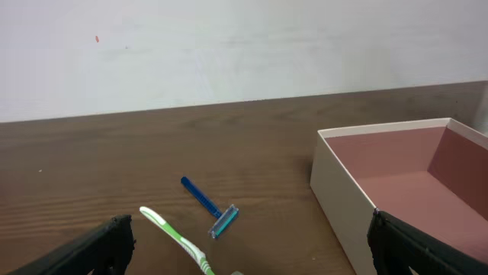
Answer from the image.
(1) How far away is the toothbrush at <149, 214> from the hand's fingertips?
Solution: Around 25 centimetres to the toothbrush at <149, 214>.
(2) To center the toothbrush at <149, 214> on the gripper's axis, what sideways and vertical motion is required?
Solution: It's 12 centimetres left and 15 centimetres down in the gripper's frame.
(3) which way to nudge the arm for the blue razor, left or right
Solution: Going by the photo, left.
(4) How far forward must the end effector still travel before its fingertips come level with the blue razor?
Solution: 16 centimetres.
